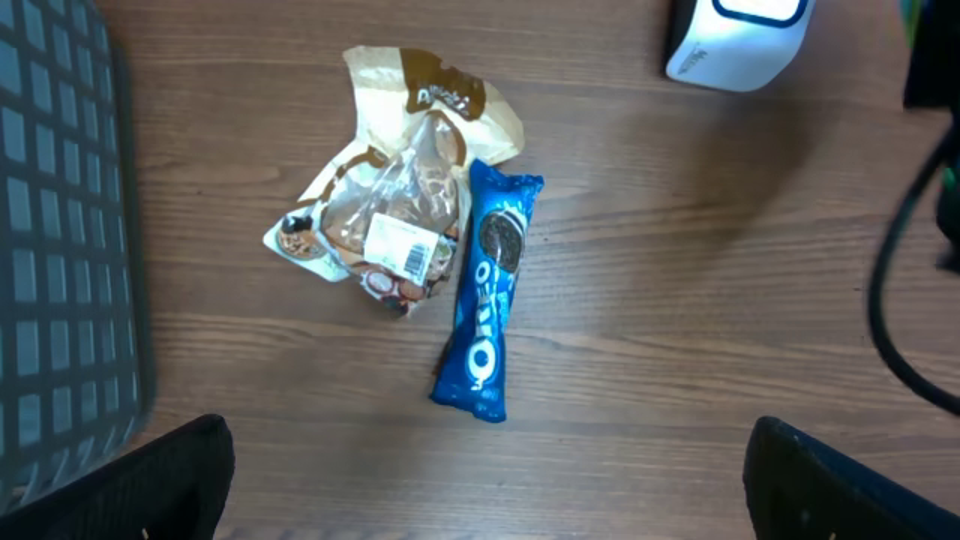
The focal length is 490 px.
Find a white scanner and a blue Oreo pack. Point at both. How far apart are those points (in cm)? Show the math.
White scanner: at (737, 36), depth ≈ 36.9 cm
Blue Oreo pack: at (488, 293), depth ≈ 36.0 cm
Gap across the image ≈ 27.3 cm
Depth gap = 36.9 − 36.0 = 0.9 cm
Total distance = √(gap across the image² + depth gap²) = √(27.3² + 0.9²) = 27.3 cm
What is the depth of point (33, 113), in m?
0.26
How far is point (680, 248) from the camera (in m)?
0.42
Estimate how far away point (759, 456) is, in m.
0.09
